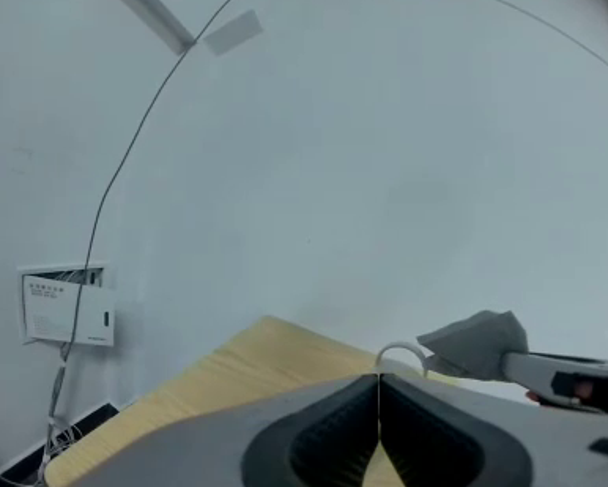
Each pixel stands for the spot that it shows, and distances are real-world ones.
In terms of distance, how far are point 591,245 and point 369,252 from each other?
0.728 m

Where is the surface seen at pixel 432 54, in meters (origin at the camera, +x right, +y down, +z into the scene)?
(0.356, -0.607, 0.557)

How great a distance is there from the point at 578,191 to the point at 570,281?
29.3 cm

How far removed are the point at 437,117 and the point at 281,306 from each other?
0.703 metres

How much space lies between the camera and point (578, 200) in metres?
0.407

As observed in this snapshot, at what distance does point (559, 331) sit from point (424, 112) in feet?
2.617

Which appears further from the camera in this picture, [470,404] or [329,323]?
[329,323]

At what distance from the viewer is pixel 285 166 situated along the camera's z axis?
2.240ft

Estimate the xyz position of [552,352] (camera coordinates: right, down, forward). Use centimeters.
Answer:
(72.8, 33.9, 42.0)

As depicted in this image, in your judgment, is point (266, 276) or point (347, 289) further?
point (266, 276)

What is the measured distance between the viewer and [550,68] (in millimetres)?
423

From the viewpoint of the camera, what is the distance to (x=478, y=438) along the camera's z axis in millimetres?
41

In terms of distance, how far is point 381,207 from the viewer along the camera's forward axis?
600mm

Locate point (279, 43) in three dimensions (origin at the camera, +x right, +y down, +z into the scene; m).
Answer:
(-0.123, -0.681, 0.707)

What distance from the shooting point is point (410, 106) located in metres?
0.579

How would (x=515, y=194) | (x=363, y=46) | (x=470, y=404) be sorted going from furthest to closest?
(x=363, y=46) → (x=515, y=194) → (x=470, y=404)

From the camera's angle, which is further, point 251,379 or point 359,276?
point 359,276

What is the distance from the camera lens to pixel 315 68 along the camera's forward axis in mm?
666

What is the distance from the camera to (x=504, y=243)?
1.613 feet

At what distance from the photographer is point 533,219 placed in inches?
18.24

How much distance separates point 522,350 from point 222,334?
2.538 feet

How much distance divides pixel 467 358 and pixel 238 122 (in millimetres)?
832

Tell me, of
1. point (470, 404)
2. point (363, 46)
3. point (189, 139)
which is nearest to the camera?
point (470, 404)
